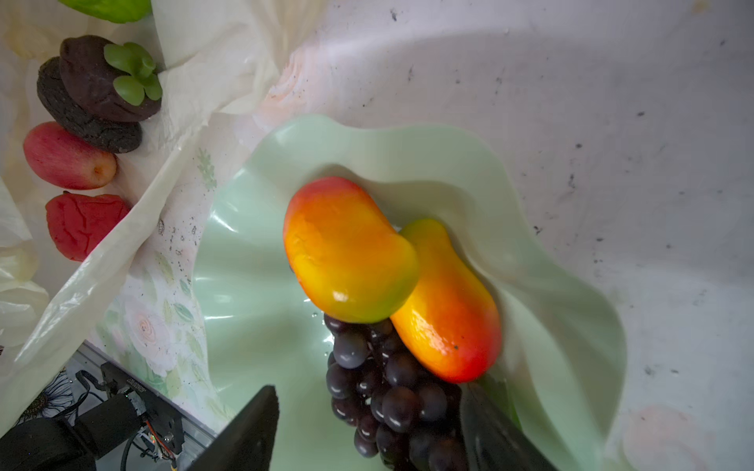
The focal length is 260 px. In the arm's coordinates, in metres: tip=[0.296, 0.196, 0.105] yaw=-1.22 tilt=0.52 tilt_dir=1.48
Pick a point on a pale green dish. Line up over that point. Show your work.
Pale green dish: at (252, 252)
Going straight down, the gripper lands at: (406, 336)
Error right in the picture ≈ -0.112 m
Error up in the picture ≈ 0.025 m
Picture right, in the arm's axes = (cos(yaw), sin(yaw)) = (cos(-1.22), sin(-1.22)) = (0.344, -0.939)
Picture up, in the arm's axes = (-sin(yaw), cos(yaw)) = (0.939, 0.344)
Move = error right * picture right + error up * picture up = -0.112 * (0.344, -0.939) + 0.025 * (0.939, 0.344) = (-0.015, 0.114) m
Target = tip + move = (0.296, 0.196) + (-0.015, 0.114) = (0.281, 0.310) m
Length of the move = sqrt((-0.015)^2 + 0.114^2) = 0.115 m
Lined up before the move (within 0.02 m)? 0.115 >= 0.02, so no
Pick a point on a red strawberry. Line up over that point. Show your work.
Red strawberry: at (83, 224)
Going straight down, the gripper lands at: (406, 336)
Error right in the picture ≈ -0.333 m
Error up in the picture ≈ 0.029 m
Picture right, in the arm's axes = (cos(yaw), sin(yaw)) = (cos(-1.22), sin(-1.22)) = (0.344, -0.939)
Picture up, in the arm's axes = (-sin(yaw), cos(yaw)) = (0.939, 0.344)
Move = error right * picture right + error up * picture up = -0.333 * (0.344, -0.939) + 0.029 * (0.939, 0.344) = (-0.087, 0.323) m
Target = tip + move = (0.296, 0.196) + (-0.087, 0.323) = (0.209, 0.519) m
Length of the move = sqrt((-0.087)^2 + 0.323^2) = 0.335 m
Lined up before the move (within 0.02 m)? 0.335 >= 0.02, so no
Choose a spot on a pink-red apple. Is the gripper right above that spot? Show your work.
Pink-red apple: at (65, 157)
Going straight down, the gripper lands at: (406, 336)
Error right in the picture ≈ -0.344 m
Error up in the picture ≈ 0.088 m
Picture right, in the arm's axes = (cos(yaw), sin(yaw)) = (cos(-1.22), sin(-1.22)) = (0.344, -0.939)
Picture up, in the arm's axes = (-sin(yaw), cos(yaw)) = (0.939, 0.344)
Move = error right * picture right + error up * picture up = -0.344 * (0.344, -0.939) + 0.088 * (0.939, 0.344) = (-0.036, 0.353) m
Target = tip + move = (0.296, 0.196) + (-0.036, 0.353) = (0.260, 0.549) m
Length of the move = sqrt((-0.036)^2 + 0.353^2) = 0.355 m
Lined up (within 0.02 m)? 0.355 >= 0.02, so no
